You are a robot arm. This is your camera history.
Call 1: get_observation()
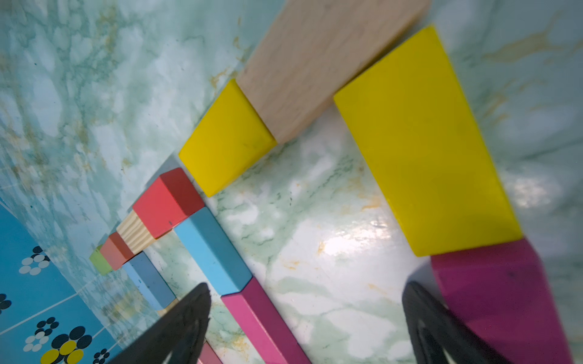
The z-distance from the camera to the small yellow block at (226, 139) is 0.090 meters.
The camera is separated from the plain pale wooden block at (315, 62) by 0.065 meters.
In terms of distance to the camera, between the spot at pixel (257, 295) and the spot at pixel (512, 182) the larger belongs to the spot at pixel (257, 295).
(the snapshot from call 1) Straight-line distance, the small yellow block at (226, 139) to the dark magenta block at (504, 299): 0.112 meters.
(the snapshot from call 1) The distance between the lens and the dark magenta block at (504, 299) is 0.062 meters.
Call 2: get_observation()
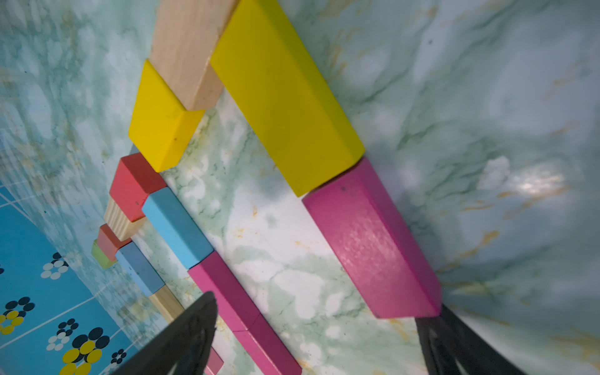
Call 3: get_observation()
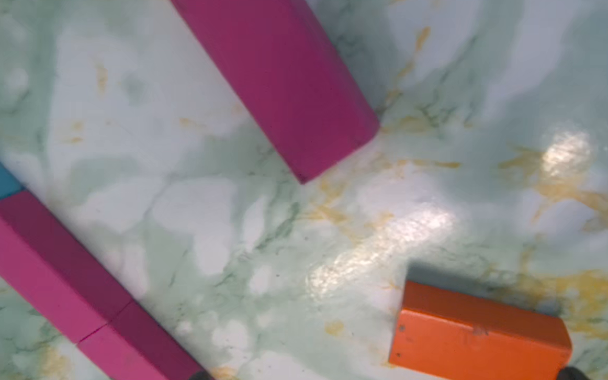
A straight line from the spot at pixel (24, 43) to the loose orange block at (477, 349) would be 0.187 meters long.
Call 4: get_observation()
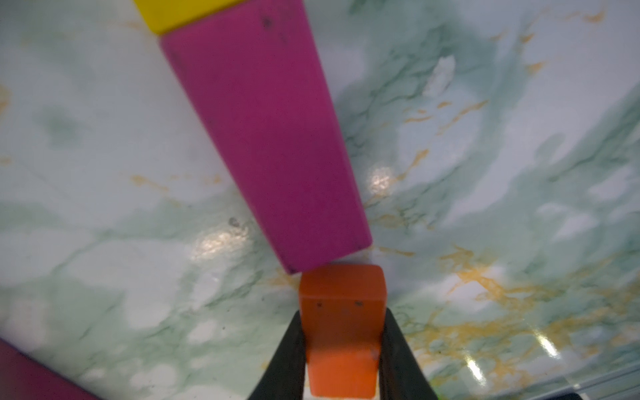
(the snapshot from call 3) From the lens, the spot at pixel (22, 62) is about 0.147 meters away.
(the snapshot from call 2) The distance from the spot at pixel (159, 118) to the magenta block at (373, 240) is 0.117 meters.
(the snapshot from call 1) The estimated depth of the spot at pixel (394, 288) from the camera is 0.099 meters.
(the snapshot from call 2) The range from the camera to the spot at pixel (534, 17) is 0.051 meters.
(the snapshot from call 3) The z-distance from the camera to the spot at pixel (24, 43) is 0.144 meters.
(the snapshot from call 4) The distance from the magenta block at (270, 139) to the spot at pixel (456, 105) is 0.057 meters.
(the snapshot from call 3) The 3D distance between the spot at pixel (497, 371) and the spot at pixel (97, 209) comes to 0.169 meters.
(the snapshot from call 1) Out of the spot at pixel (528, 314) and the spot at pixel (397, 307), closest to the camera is the spot at pixel (528, 314).
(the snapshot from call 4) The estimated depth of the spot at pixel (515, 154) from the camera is 0.079 meters.
